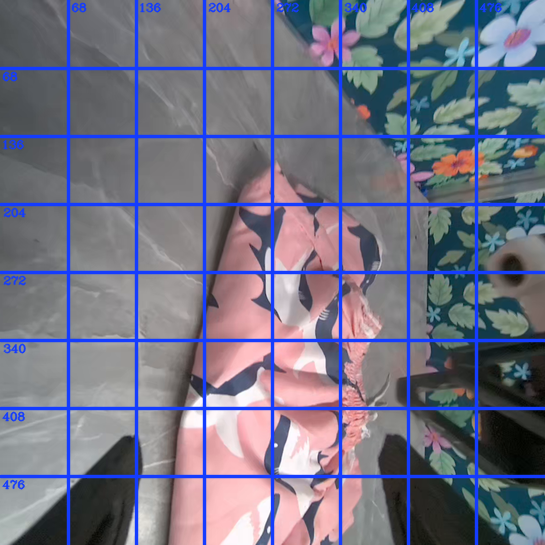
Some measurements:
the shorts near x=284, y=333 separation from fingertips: 6.3 inches.
